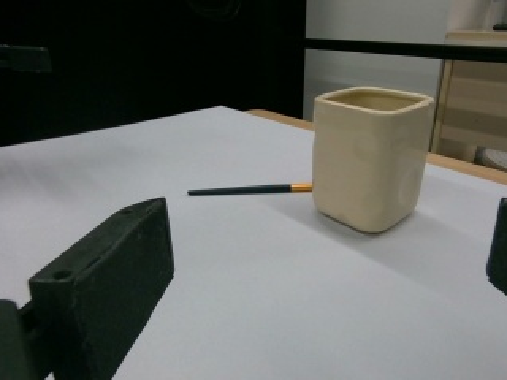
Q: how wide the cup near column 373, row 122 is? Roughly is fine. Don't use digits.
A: ten centimetres
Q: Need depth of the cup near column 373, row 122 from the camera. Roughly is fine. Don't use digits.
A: twenty-five centimetres
